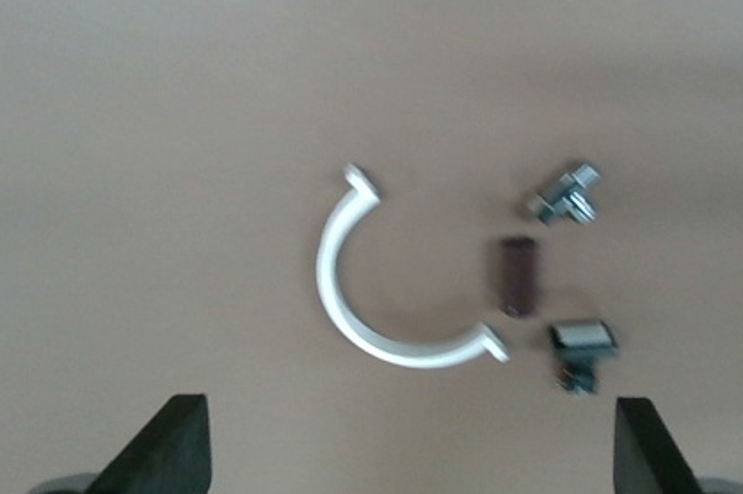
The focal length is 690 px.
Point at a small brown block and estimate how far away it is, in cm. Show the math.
Pixel: (516, 269)
Edges: (519, 237), (519, 317)
Span in the image = 317 - 237 = 80 px
Physical span ≈ 6.6 cm
Distance from the camera = focal length × physical span / span in the image = 690 × 6.6 / 80 = 56.9 cm
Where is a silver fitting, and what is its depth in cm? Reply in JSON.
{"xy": [566, 196], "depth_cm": 54.4}
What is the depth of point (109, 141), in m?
0.518
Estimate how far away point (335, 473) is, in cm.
60.8
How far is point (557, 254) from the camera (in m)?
0.575
